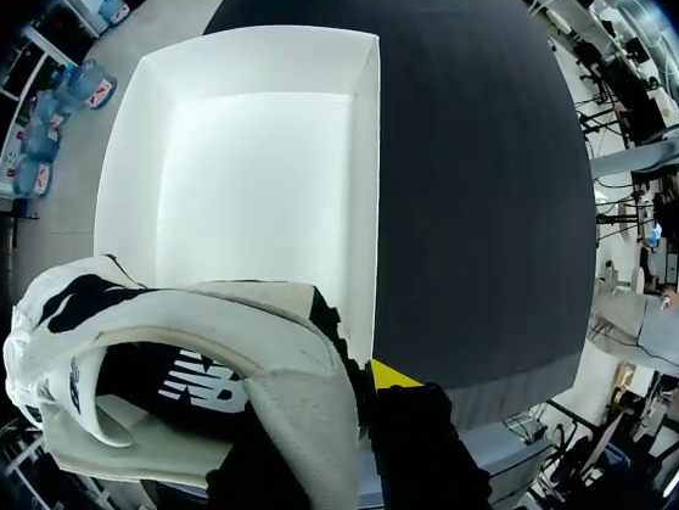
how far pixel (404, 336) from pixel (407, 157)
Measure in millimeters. approx. 274 mm
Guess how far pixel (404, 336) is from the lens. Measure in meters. approx. 0.369 m
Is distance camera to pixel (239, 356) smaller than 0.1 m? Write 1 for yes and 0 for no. 1
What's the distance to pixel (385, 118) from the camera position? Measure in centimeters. approx. 36.0 cm
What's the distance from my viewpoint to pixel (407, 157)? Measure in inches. approx. 14.3 in
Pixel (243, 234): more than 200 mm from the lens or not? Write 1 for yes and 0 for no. 1
